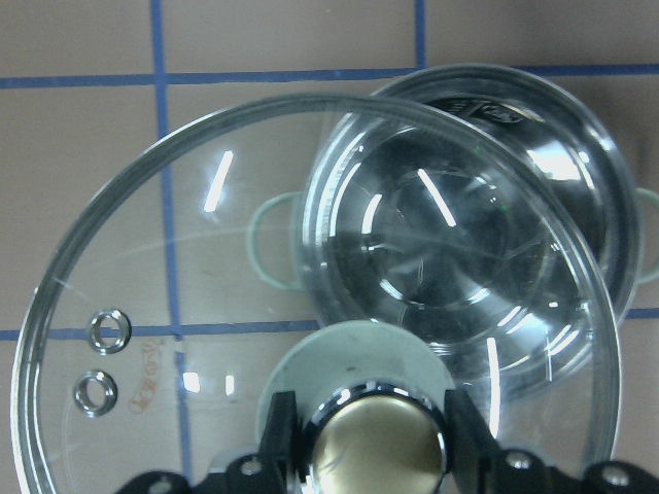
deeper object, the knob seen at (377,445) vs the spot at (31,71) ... The spot at (31,71).
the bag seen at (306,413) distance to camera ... No bag visible.
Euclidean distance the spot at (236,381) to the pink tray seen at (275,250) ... Not found.
